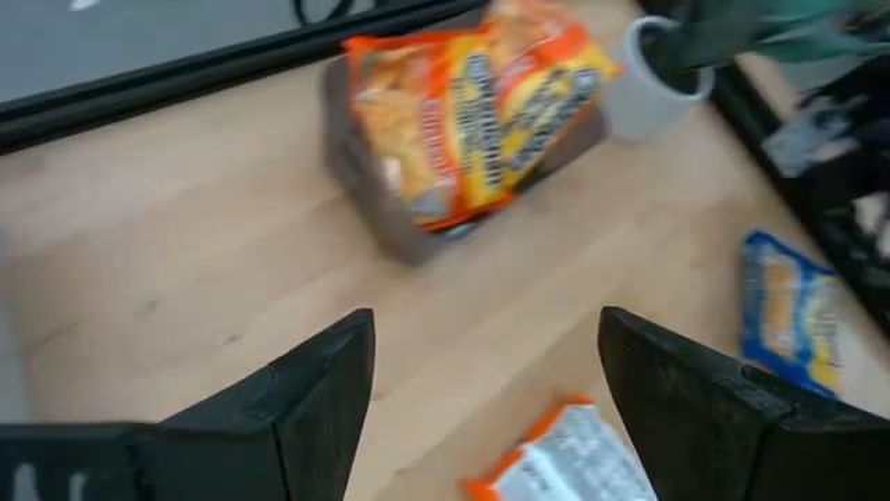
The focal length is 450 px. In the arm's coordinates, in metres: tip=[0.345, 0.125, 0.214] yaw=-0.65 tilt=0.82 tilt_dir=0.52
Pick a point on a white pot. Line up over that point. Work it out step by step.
White pot: pixel (654, 85)
Going straight down, the gripper lands at: (339, 399)
Offset right in the picture ≈ 0.244 m
Offset up in the picture ≈ 0.271 m
Picture right, in the arm's axes = (cos(yaw), sin(yaw)) = (cos(-0.65), sin(-0.65)) = (0.796, -0.605)
Picture up, in the arm's axes = (-sin(yaw), cos(yaw)) = (0.605, 0.796)
Move = offset right × picture right + offset up × picture up = 0.244 × (0.796, -0.605) + 0.271 × (0.605, 0.796) = (0.358, 0.068) m
New position = tip + move = (0.345, 0.125) + (0.358, 0.068) = (0.703, 0.193) m
Distance to move = √(0.358² + 0.068²) = 0.364 m
Already lined up (within 0.02 m)? 0.364 ≥ 0.02, so no
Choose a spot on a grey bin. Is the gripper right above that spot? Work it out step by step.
Grey bin: pixel (403, 228)
Going straight down, the gripper lands at: (339, 399)
Offset right in the picture ≈ 0.023 m
Offset up in the picture ≈ 0.103 m
Picture right, in the arm's axes = (cos(yaw), sin(yaw)) = (cos(-0.65), sin(-0.65)) = (0.796, -0.605)
Picture up, in the arm's axes = (-sin(yaw), cos(yaw)) = (0.605, 0.796)
Move = offset right × picture right + offset up × picture up = 0.023 × (0.796, -0.605) + 0.103 × (0.605, 0.796) = (0.081, 0.068) m
New position = tip + move = (0.345, 0.125) + (0.081, 0.068) = (0.426, 0.193) m
Distance to move = √(0.081² + 0.068²) = 0.106 m
Lined up (within 0.02 m)? 0.106 ≥ 0.02, so no
